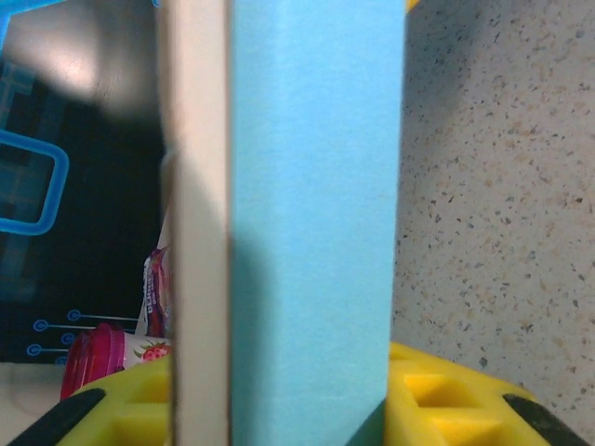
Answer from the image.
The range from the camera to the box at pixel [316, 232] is 6 cm.
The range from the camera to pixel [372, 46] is 6 cm.
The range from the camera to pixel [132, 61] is 55 cm.
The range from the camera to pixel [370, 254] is 6 cm.
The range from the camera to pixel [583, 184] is 14 cm.
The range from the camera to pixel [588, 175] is 14 cm.
